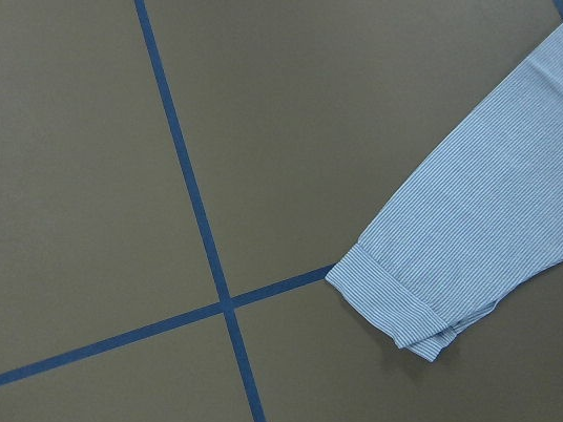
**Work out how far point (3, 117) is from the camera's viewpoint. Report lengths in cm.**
It's 49.5 cm away.

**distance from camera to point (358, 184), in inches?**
About 18.1 in from the camera.

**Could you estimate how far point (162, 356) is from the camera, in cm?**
It's roughly 43.9 cm from the lens.

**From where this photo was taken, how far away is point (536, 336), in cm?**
It's roughly 42.3 cm from the lens.

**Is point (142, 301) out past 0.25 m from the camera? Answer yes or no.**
Yes.

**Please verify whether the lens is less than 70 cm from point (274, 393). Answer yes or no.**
Yes.

